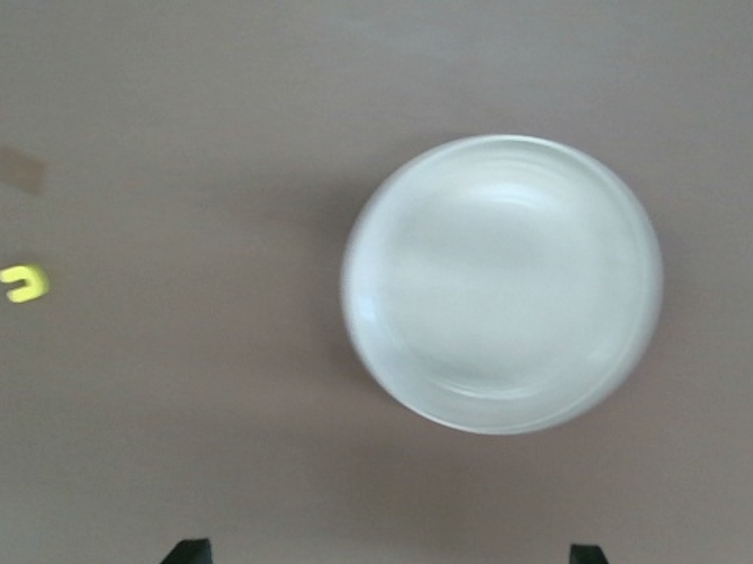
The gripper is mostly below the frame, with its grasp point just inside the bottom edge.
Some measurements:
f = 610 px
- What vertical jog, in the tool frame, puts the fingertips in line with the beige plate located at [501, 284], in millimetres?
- 66 millimetres up
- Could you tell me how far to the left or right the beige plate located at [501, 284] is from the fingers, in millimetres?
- 57 millimetres right
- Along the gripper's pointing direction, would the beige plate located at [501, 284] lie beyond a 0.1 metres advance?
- yes
